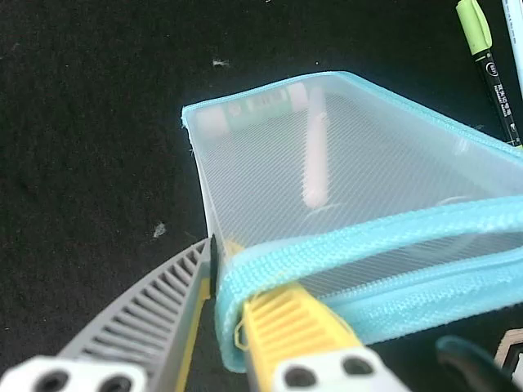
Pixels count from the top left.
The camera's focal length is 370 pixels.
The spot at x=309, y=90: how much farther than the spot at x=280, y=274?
~15.6 centimeters
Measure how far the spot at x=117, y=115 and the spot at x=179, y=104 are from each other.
~4.9 centimeters
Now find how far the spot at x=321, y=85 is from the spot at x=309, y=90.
~1.0 centimeters
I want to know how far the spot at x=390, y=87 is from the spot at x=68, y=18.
~25.4 centimeters
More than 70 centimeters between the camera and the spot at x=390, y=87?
Nope
